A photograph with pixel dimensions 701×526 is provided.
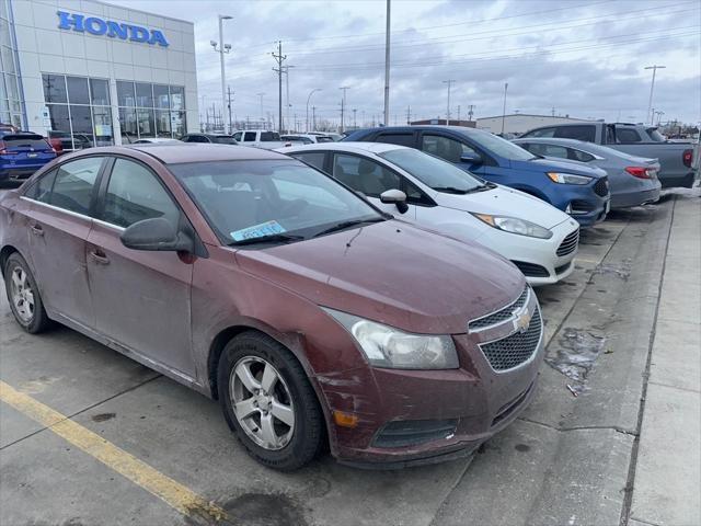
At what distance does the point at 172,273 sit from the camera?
3051 mm

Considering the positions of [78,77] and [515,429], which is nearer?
[515,429]

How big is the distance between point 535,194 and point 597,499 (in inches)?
215

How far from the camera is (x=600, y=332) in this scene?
4.73m

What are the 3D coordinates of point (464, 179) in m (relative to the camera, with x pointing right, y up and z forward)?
(1.27, 0.93, 6.05)

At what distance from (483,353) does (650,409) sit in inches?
57.5

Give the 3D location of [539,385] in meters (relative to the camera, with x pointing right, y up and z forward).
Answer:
(1.29, -0.84, 3.71)

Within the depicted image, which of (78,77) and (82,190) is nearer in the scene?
(82,190)

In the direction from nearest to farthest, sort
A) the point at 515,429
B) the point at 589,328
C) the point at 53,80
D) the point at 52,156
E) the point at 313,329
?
the point at 313,329
the point at 515,429
the point at 589,328
the point at 52,156
the point at 53,80

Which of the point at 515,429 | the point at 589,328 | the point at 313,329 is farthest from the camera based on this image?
the point at 589,328

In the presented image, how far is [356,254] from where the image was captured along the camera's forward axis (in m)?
2.93

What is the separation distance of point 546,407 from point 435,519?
1319mm

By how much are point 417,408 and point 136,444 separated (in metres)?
1.67

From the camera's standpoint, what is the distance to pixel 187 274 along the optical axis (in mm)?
2971

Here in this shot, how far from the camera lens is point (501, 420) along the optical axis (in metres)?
2.62

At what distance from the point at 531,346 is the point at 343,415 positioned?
1.10m

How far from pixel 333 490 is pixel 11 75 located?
29.2m

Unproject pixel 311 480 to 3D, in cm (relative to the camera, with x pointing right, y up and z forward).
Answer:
(-20, -109, 273)

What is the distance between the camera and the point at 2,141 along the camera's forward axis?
1430 centimetres

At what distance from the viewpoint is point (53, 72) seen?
26797mm

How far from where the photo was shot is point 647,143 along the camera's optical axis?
39.5 ft

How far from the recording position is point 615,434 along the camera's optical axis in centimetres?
300

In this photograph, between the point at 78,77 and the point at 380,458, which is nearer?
the point at 380,458
